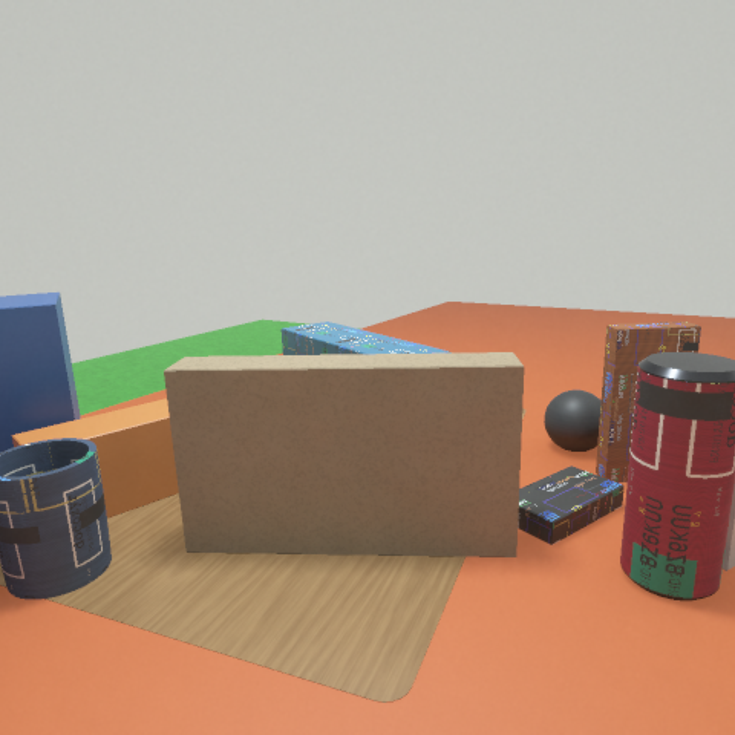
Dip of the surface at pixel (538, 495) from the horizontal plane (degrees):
0°
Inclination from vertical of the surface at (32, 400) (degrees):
0°
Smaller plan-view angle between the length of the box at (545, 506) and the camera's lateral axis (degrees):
36°
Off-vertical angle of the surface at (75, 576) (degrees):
2°
